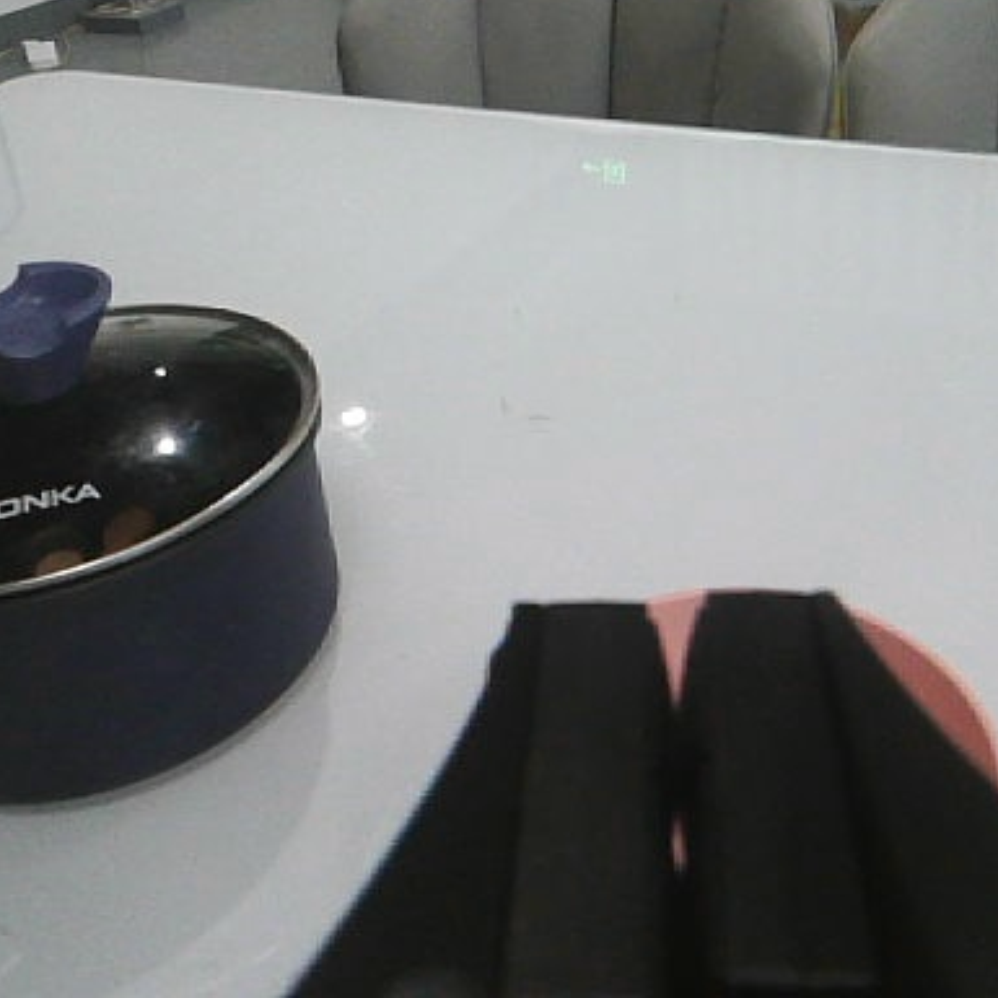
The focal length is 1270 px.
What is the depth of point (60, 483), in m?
0.385
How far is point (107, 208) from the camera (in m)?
0.849
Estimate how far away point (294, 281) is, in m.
0.736
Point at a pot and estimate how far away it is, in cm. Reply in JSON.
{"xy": [79, 563], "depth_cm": 36.1}
